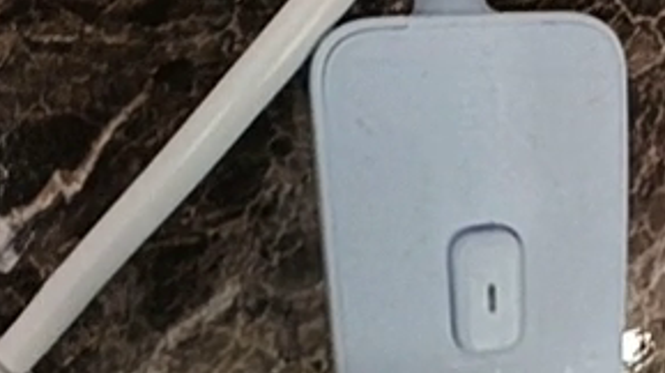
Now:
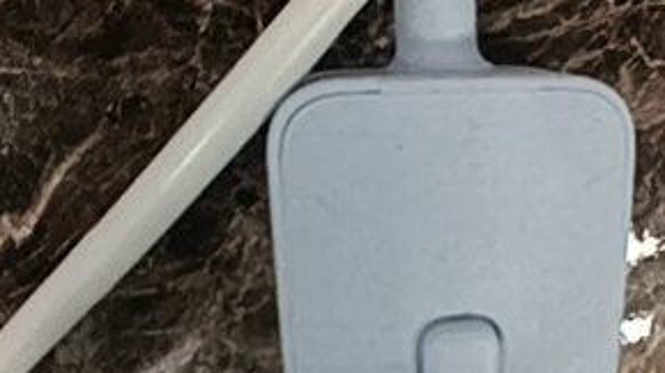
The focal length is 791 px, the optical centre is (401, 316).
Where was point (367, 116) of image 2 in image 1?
[396, 47]
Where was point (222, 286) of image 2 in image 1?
[259, 232]
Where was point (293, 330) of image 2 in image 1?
[336, 243]
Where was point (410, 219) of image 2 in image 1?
[437, 137]
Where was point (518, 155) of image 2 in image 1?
[527, 79]
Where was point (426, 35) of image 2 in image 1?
out of view
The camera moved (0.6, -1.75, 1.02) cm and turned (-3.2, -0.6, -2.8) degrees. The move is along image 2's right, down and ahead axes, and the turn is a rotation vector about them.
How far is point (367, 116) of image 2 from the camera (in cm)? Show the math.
Match in image 1: (396, 47)
Lens distortion: too large to triangulate
Depth ~ 8.5 cm
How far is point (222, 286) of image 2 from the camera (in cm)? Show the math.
Match in image 1: (259, 232)
Lens distortion: small
Without the rotation = (259, 232) rotated by (3.2, 0.6, 2.8) degrees = (272, 181)
Shift in y = 181 - 286 = -105 px
Pixels from centre = 181 - 316 = -135 px
Depth = (focal length * move down - pixels from centre * move ahead) / shift = (791 * (-1.75) - (-135) * 1.02) / (-105) = (-1384.25 - (-137.7)) / (-105) = -1246.55 / (-105) = 11.9 cm
